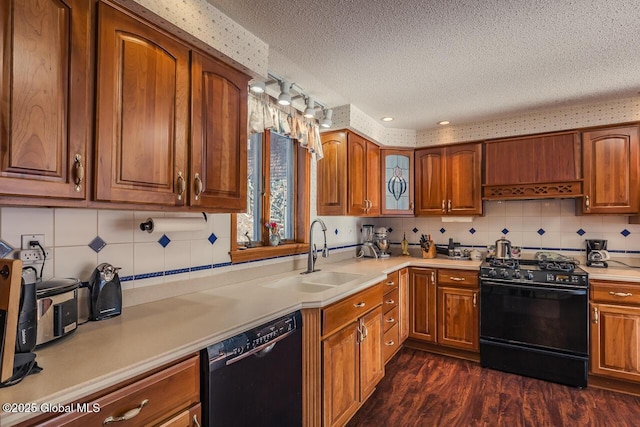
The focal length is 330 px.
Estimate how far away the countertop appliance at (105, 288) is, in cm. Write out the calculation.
Edge pixels: (104, 262), (105, 319)
Actual size ≈ 23.8 cm
Apparent size = √((105 − 104)² + (319 − 262)²) = 57 px
Depth = focal length × actual size ÷ apparent size = 330 × 23.8 ÷ 57 = 137.8 cm
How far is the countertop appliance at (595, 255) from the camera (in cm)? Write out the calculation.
Edge pixels: (597, 238), (597, 267)
Actual size ≈ 25.1 cm
Apparent size = 267 − 238 = 29 px
Depth = focal length × actual size ÷ apparent size = 330 × 25.1 ÷ 29 = 285.6 cm
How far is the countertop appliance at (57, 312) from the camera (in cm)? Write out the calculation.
Edge pixels: (52, 278), (52, 341)
Actual size ≈ 21.0 cm
Apparent size = 341 − 278 = 63 px
Depth = focal length × actual size ÷ apparent size = 330 × 21.0 ÷ 63 = 110.0 cm
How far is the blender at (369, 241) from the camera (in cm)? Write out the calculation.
Edge pixels: (370, 224), (368, 256)
Actual size ≈ 35.3 cm
Apparent size = √((370 − 368)² + (256 − 224)²) = 32 px
Depth = focal length × actual size ÷ apparent size = 330 × 35.3 ÷ 32 = 364.0 cm
